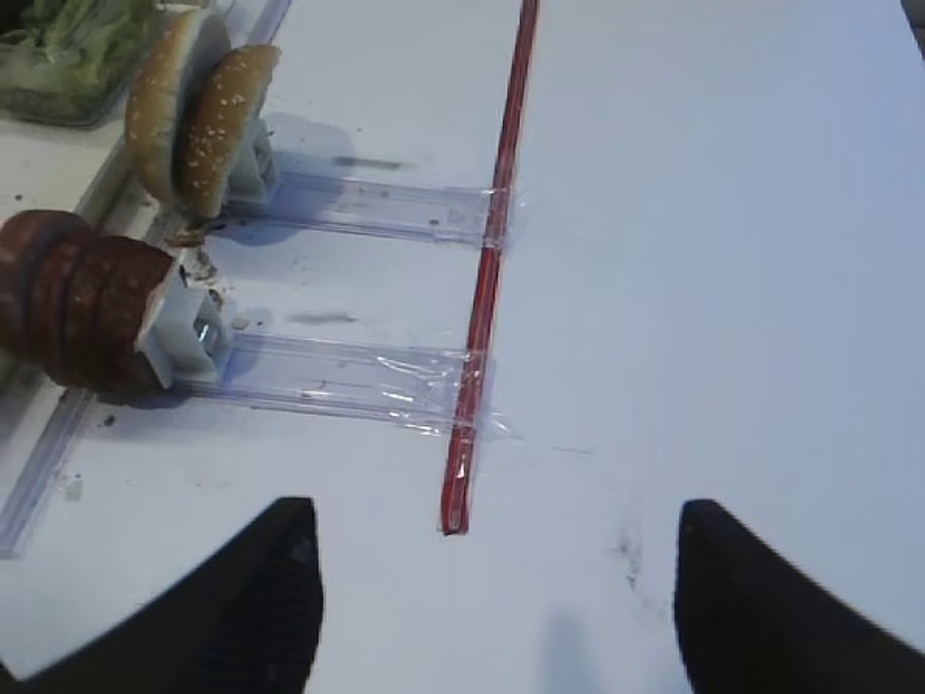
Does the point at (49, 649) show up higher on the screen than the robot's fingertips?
No.

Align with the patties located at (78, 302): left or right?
Left, as far as I can tell.

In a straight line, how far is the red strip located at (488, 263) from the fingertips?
I estimate 0.271 meters.

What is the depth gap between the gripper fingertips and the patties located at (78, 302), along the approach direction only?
Around 0.169 meters forward.

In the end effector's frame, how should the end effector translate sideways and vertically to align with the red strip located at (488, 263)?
It's 0.004 meters left and 0.026 meters down in the gripper's frame.

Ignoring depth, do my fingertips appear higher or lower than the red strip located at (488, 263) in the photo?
The fingertips are lower in the photo.

